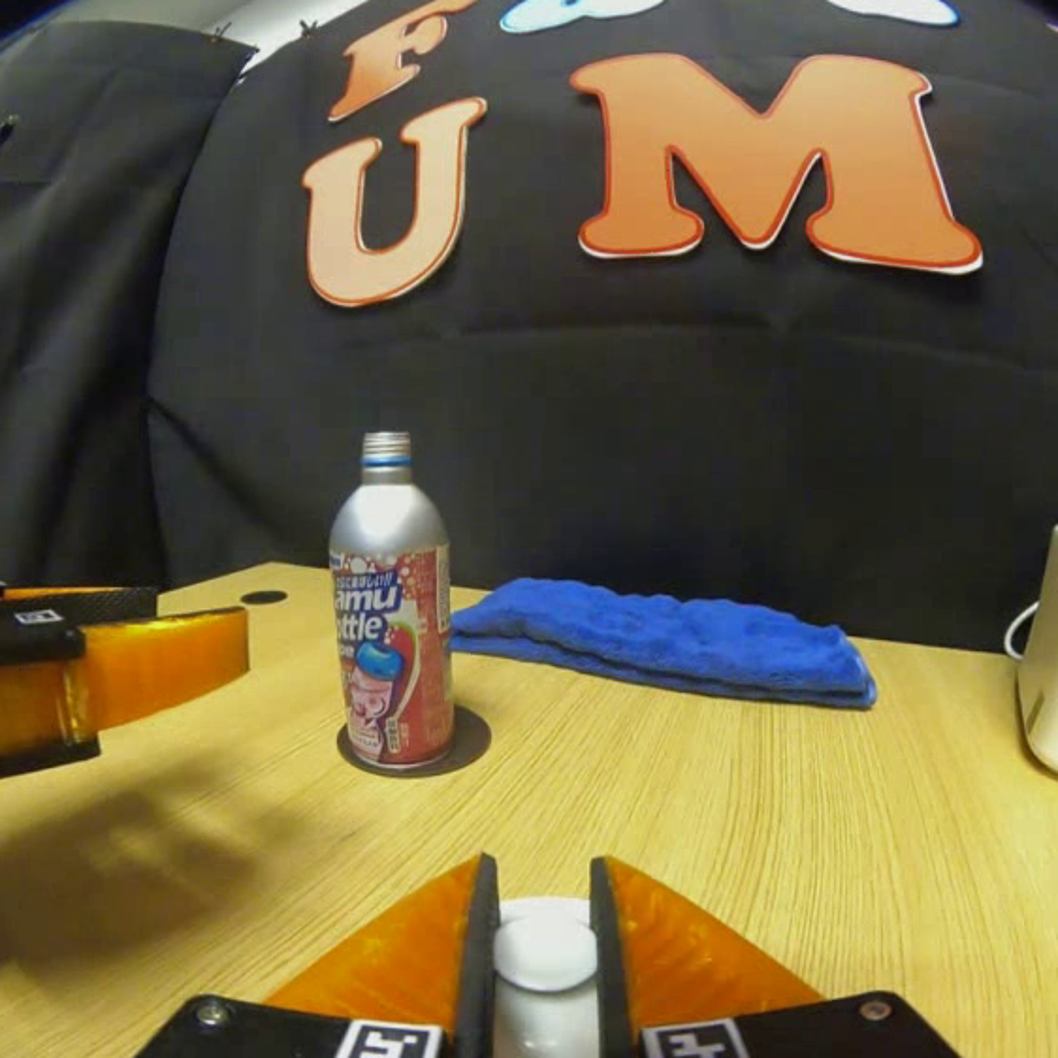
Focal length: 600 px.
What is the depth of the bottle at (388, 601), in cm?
31.3
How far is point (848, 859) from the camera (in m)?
0.238
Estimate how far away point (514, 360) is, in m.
0.545
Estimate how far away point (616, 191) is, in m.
0.439
